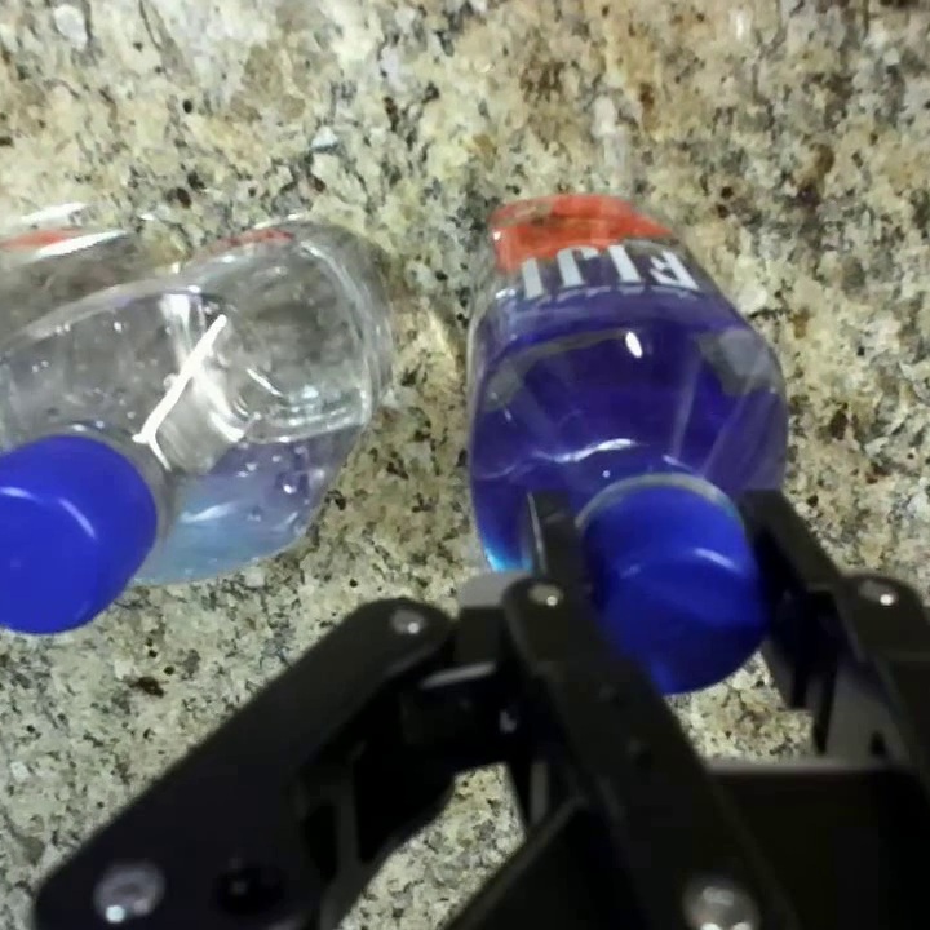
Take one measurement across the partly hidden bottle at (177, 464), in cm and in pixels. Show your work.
Physical size ~ 6.3 cm
Opposite edges: (110, 290), (219, 573)
Apparent size = sqrt((219 - 110)**2 + (573 - 290)**2) = 303 px
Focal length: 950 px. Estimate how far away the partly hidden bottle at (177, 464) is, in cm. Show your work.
Distance from the camera = focal length * physical size / apparent size = 950 * 6.3 / 303 = 19.8 cm
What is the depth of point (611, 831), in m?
0.078
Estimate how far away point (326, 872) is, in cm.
9.9
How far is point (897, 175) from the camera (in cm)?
29.2
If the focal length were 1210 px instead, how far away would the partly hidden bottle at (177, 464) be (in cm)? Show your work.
Distance from the camera = focal length * physical size / apparent size = 1210 * 6.3 / 303 = 25.2 cm
